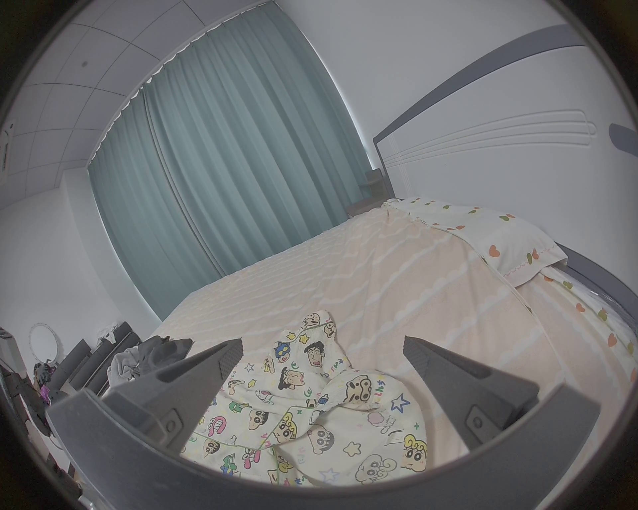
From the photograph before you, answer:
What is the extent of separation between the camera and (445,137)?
1.366 ft

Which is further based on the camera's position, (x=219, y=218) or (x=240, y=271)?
(x=219, y=218)

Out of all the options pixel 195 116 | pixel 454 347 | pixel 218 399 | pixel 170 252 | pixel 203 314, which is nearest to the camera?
pixel 454 347

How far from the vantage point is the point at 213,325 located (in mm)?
636

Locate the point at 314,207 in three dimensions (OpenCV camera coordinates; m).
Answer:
(-0.036, -0.414, 1.464)

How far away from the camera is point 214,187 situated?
1355mm

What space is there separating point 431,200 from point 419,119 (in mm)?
315

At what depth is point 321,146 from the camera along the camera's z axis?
129.9 centimetres

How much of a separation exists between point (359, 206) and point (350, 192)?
0.245m

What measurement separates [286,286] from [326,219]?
0.951 meters

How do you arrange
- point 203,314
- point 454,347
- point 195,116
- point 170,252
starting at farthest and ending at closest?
point 170,252, point 195,116, point 203,314, point 454,347

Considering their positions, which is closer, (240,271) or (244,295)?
(244,295)

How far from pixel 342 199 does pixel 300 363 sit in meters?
1.415

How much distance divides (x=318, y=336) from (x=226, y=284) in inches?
39.35

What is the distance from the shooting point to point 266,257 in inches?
63.51

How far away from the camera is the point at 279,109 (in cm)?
115.0

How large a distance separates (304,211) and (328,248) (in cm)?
74.2

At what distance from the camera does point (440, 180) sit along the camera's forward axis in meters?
0.559

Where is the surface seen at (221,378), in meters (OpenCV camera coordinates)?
(-0.046, 0.058, 0.064)

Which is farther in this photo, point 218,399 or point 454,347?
point 218,399

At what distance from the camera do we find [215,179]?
1329 mm

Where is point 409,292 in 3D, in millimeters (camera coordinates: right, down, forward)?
(161, 66, 281)

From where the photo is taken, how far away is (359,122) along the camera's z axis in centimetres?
108.8
